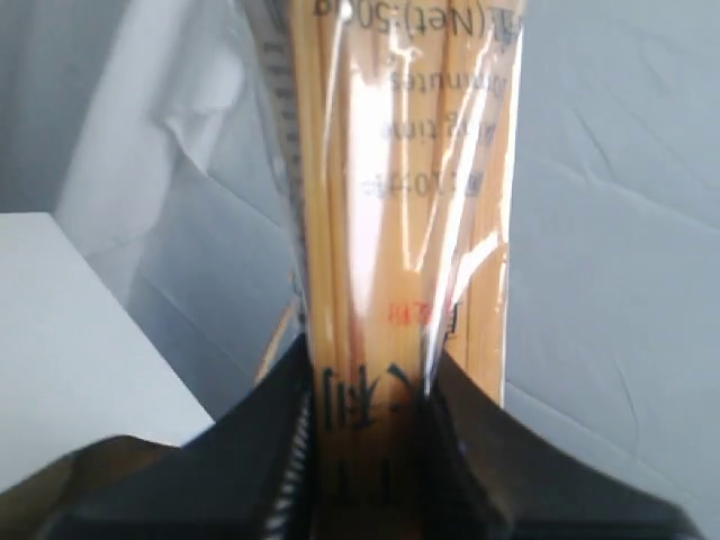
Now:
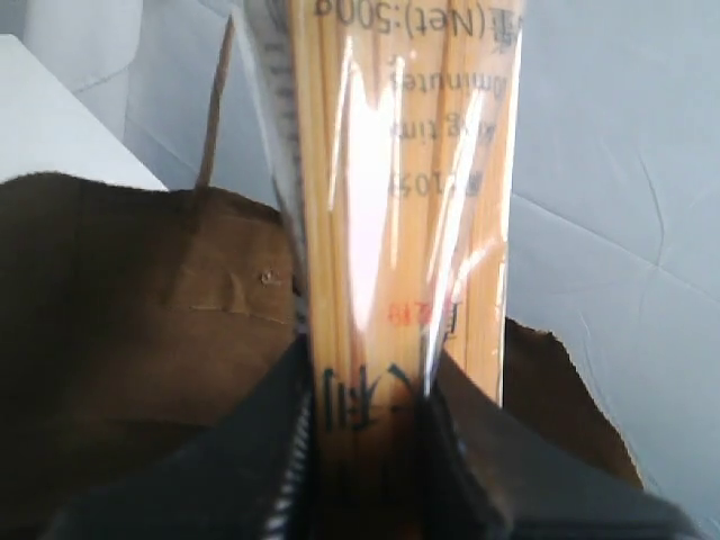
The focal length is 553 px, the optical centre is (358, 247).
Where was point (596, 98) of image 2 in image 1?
[572, 297]
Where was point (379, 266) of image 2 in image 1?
moved
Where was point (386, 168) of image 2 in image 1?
moved
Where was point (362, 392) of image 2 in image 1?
moved
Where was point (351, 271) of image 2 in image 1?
moved
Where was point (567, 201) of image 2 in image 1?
[552, 388]
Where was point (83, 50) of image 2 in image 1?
[108, 218]
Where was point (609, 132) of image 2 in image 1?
[585, 328]
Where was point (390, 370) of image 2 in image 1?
moved
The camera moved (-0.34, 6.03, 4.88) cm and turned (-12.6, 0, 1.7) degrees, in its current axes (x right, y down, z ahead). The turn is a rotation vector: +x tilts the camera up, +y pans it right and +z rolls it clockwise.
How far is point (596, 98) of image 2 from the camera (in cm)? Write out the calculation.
Same point in image 1: (572, 297)
Lens distortion: small
With the camera's turn undone = (572, 297) rotated by (12.6, 0, -1.7) degrees = (573, 168)
Disparity in y = 168 − 98 = 70 px
Pixels from centre = 168 − 247 = -79 px
Depth = (focal length × move down − pixels from centre × move ahead) ÷ disparity = (553 × 6.03 − (-79) × 4.88) ÷ 70 = (3334.59 − (-385.52)) ÷ 70 = 3720.11 ÷ 70 = 53.1 cm
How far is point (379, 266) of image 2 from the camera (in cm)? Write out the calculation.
Same point in image 1: it moved, so can't triangulate
Depth by eye ≈ 9.8 cm
